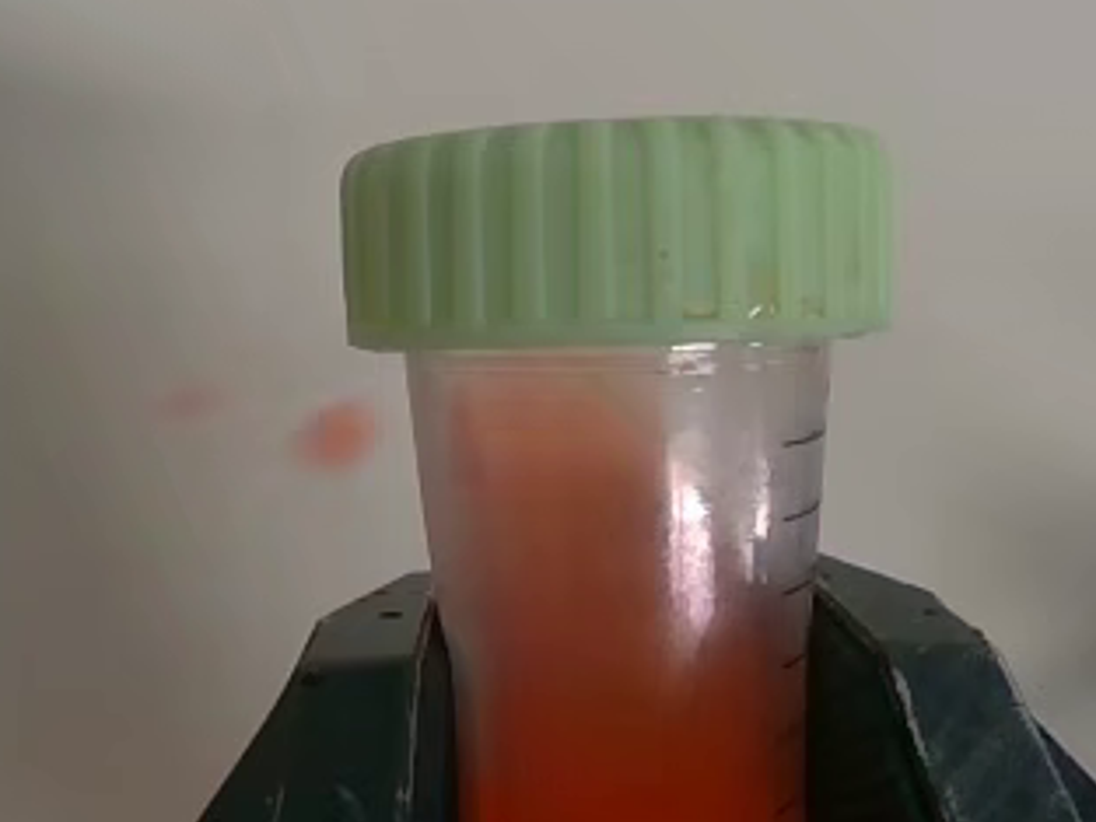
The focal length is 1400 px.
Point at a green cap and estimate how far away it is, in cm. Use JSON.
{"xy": [593, 232], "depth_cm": 7.5}
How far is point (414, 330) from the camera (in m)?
0.080
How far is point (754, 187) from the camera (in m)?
0.076
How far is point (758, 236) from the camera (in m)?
0.076
